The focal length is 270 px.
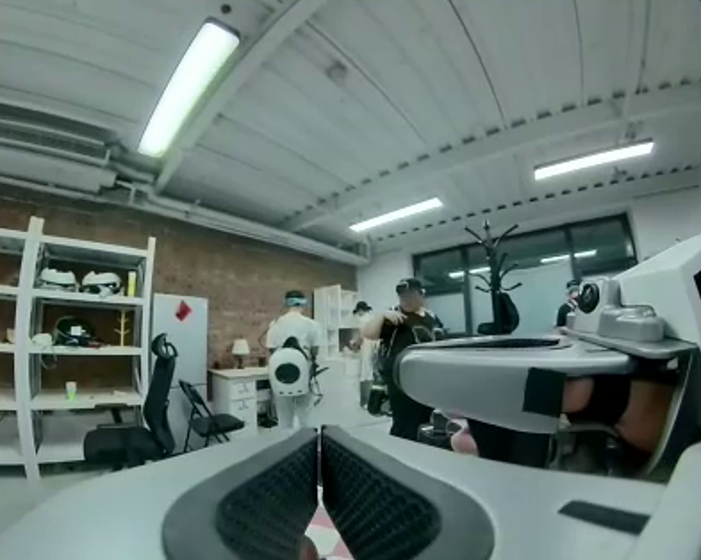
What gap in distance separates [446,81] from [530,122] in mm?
969

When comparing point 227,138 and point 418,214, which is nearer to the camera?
point 227,138

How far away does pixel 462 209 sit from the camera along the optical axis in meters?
3.796

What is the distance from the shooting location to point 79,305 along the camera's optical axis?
1.770m

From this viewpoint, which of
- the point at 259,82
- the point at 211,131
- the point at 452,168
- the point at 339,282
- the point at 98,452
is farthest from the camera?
the point at 339,282

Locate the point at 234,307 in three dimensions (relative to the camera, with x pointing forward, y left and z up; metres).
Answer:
(3.136, 1.438, -0.343)

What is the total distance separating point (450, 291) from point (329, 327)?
206.2 cm

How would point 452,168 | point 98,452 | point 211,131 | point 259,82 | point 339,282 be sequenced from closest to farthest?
point 98,452
point 259,82
point 211,131
point 452,168
point 339,282

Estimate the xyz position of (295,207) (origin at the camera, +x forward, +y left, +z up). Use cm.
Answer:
(351.2, 73.4, 98.2)

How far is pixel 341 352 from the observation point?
4.116 metres

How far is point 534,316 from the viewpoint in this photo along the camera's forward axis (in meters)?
3.770

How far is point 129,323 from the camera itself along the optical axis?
6.891 feet

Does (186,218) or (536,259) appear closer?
(186,218)

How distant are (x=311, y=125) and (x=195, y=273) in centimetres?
204.9

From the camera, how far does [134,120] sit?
1615 mm

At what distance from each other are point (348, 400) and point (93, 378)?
313.4 centimetres

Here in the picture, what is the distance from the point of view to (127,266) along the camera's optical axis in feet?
7.083

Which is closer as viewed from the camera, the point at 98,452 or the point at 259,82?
the point at 98,452

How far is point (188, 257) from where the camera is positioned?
2761mm

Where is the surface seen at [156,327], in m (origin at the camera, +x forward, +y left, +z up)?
(1.908, 1.634, -0.396)

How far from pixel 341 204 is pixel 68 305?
3107 millimetres

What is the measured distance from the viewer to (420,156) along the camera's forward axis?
2587 mm

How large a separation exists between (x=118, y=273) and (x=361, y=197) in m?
2.734
